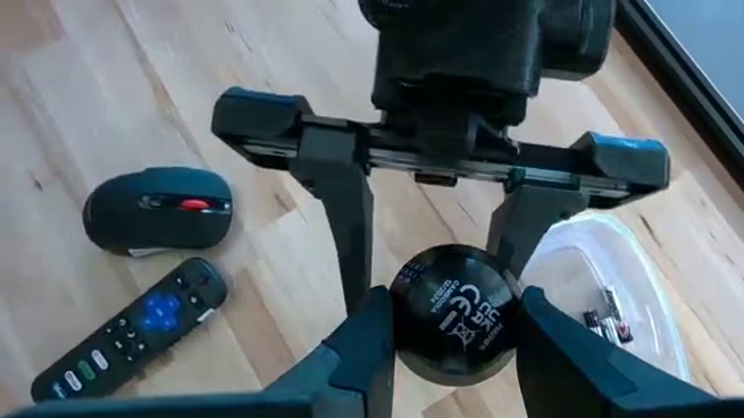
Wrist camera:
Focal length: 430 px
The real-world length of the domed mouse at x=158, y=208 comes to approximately 0.095 meters.
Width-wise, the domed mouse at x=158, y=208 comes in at 0.053 meters.
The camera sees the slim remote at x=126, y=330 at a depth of 0.267 meters.
